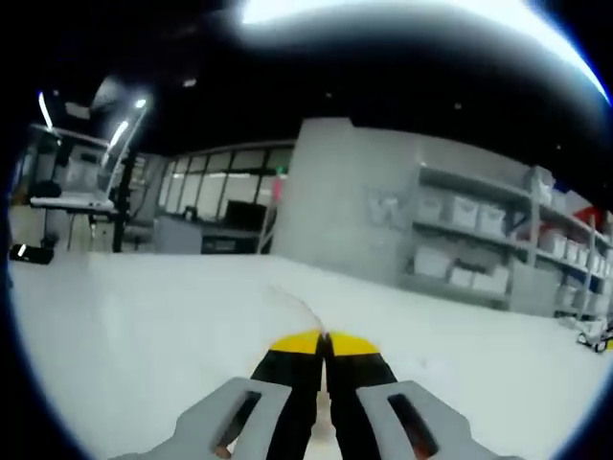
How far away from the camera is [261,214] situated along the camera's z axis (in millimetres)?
2754

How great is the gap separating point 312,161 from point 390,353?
2671mm

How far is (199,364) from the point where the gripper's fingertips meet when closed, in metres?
0.172

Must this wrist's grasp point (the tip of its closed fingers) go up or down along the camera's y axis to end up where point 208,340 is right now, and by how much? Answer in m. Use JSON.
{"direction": "down", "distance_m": 0.084}

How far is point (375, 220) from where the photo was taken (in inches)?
97.61

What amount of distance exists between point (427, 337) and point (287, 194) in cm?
256.0

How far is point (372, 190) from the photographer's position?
2513mm

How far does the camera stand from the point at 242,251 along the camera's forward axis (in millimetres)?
2279

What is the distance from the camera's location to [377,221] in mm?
2473

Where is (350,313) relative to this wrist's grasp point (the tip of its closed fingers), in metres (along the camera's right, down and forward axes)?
(0.066, 0.127, 0.327)

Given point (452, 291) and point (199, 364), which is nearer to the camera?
point (199, 364)

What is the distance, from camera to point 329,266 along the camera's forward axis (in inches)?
100.73

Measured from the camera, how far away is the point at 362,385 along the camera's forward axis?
0.058 metres

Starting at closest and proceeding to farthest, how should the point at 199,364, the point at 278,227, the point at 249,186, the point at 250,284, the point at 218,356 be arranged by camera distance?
the point at 199,364 < the point at 218,356 < the point at 250,284 < the point at 278,227 < the point at 249,186

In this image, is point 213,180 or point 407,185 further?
point 213,180

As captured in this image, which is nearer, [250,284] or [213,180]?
[250,284]

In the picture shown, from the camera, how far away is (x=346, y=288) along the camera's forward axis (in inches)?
27.45

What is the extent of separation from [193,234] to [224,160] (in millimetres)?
2882

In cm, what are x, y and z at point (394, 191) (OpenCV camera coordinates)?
(97.7, -58.6, 242.9)

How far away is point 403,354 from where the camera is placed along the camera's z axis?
0.287m

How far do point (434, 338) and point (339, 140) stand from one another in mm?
2729

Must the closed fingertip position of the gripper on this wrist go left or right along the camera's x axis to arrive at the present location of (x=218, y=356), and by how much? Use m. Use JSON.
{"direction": "left", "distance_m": 0.131}

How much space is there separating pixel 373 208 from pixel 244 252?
5.480 feet

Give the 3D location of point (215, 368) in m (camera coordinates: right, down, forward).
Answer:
(-0.114, 0.147, 0.171)

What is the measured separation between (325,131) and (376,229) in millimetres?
1557

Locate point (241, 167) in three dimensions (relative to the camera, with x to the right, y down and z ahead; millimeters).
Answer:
(-1537, -1416, 3754)

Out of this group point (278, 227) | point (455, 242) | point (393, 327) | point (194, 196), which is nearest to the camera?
point (393, 327)
